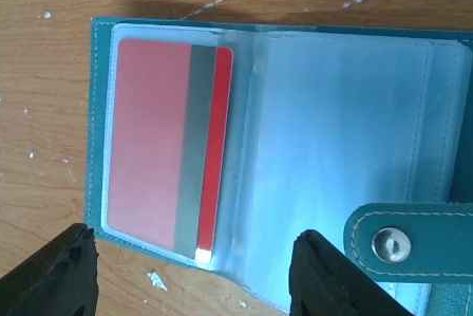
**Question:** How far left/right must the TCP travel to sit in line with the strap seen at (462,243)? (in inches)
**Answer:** right by 2.7 inches

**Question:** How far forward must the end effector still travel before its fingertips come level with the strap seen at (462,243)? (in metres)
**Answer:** 0.008 metres

